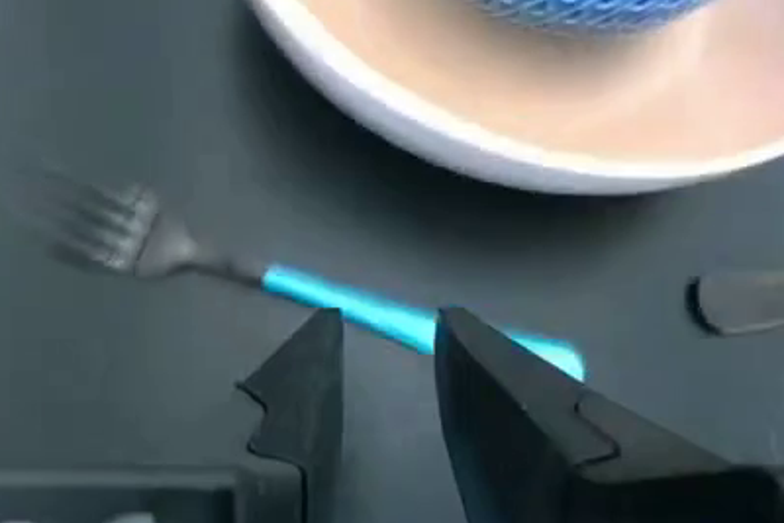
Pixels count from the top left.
To bring the tool in line with the silver metal spoon, nudge it right.
Only counting the approach direction, the silver metal spoon is forward of the fingertip plane by 8.5 cm.
Along where the gripper points, the separation between its tips and the fork @ 112,230 is 8.4 cm.
Looking down the gripper's axis, the fingertips are behind the blue handle by 7.0 cm.
With respect to the gripper tips, the lateral displacement of the blue handle is 1.2 cm to the right.
To line the gripper up with the fork @ 112,230, it needs to move 7.6 cm to the left.
